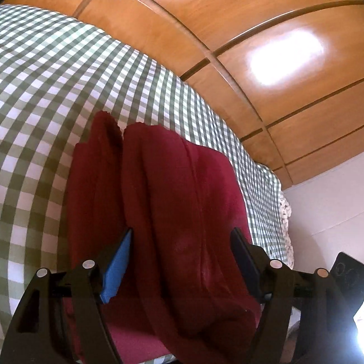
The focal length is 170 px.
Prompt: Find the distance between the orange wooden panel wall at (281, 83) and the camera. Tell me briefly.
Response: Close to 453 mm.

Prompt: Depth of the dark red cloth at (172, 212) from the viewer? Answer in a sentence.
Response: It's about 132 mm away.

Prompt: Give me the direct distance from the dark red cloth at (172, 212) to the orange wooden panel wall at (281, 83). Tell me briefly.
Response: 596 mm

